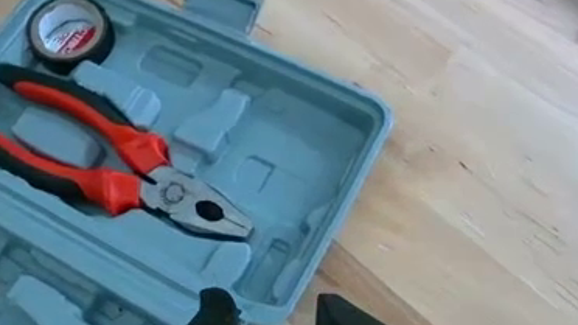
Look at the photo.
> A scanner reads this picture one horizontal line at a time, beginning with the top line. Which of the red tool handle at (106, 185) or the tape roll at (72, 34) does it reach first?
the tape roll
> The red tool handle at (106, 185) would end up on which side, left or right, if the picture were turned through 360°?
left
> Taking the top-left corner as the origin, which would have the maximum y pixel coordinate, the red tool handle at (106, 185) or the tape roll at (72, 34)?
the red tool handle
